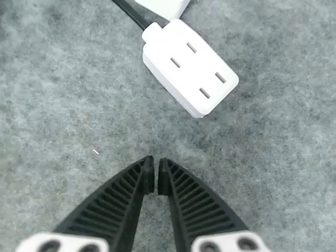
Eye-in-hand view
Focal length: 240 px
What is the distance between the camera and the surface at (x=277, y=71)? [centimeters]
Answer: The picture puts the surface at (x=277, y=71) at a depth of 15.2 centimeters.
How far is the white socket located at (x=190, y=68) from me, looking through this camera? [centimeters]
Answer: Measured from the camera, the white socket located at (x=190, y=68) is 12.6 centimeters away.
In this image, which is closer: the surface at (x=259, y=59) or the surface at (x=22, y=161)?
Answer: In the depth comparison of the surface at (x=259, y=59) and the surface at (x=22, y=161), the closer one is the surface at (x=22, y=161).
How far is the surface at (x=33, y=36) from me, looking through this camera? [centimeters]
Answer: Seen from the camera, the surface at (x=33, y=36) lies at a depth of 13.8 centimeters.
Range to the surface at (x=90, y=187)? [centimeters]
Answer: Seen from the camera, the surface at (x=90, y=187) lies at a depth of 13.4 centimeters.
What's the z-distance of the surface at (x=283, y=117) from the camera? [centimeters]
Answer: From the look of it, the surface at (x=283, y=117) is 15.0 centimeters from the camera.
